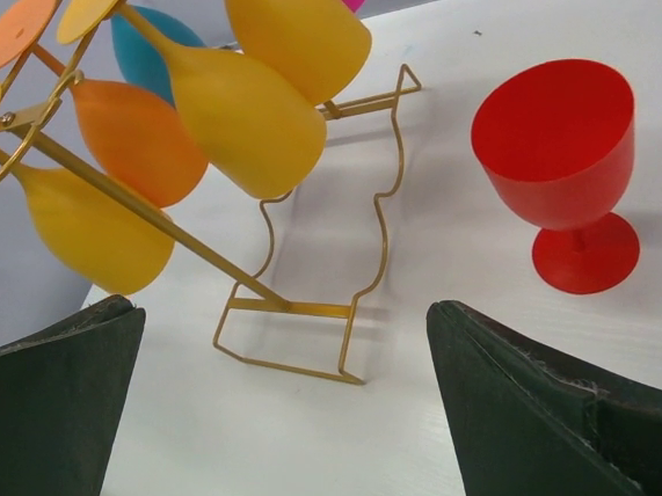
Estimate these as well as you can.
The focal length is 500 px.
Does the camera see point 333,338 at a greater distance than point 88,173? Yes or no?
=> Yes.
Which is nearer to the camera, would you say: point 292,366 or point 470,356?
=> Point 470,356.
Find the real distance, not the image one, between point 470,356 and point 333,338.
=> 38.2 cm.
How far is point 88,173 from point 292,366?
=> 28.2 cm.
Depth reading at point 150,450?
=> 55.1 cm.
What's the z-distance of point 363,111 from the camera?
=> 59.9 cm.
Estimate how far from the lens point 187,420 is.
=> 54.2 cm.
